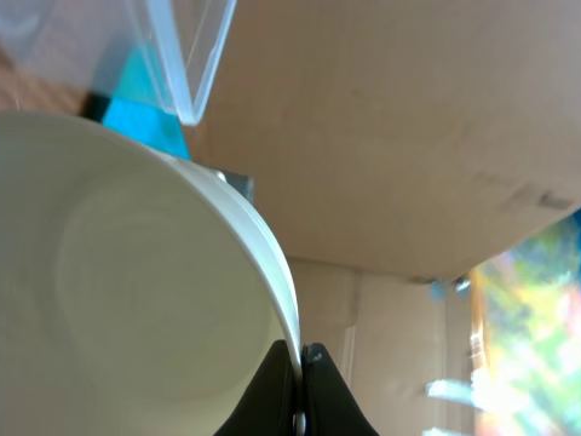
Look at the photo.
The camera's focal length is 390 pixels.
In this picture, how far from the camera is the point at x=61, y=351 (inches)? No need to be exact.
5 in
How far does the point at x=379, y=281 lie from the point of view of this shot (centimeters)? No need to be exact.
131 cm
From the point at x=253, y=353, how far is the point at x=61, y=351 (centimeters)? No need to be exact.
6 cm
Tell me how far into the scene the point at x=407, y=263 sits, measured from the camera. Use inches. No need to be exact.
46 in
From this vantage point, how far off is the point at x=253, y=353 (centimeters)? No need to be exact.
13 cm
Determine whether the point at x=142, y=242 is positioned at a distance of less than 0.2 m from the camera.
yes
